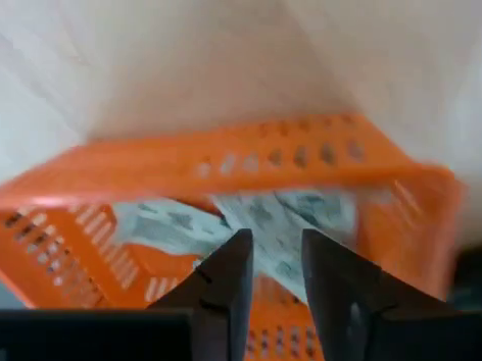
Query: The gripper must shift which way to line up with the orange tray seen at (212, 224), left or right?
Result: left
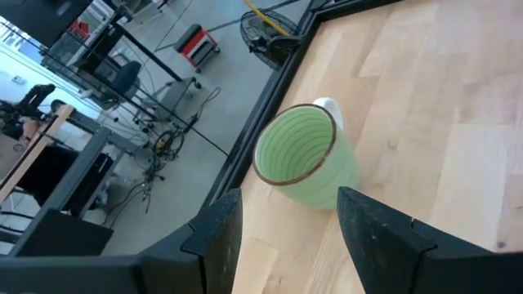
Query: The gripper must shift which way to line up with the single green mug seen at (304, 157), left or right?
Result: right
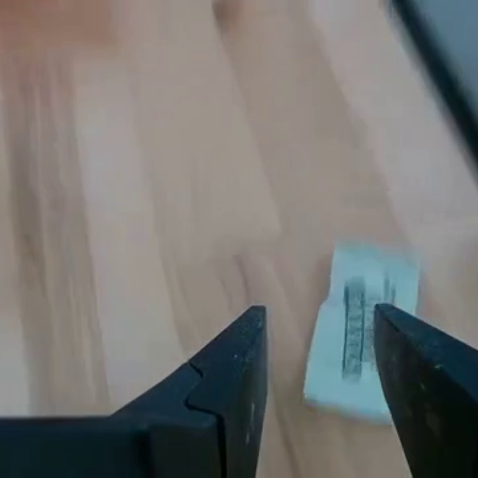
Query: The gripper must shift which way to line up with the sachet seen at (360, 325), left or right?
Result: right
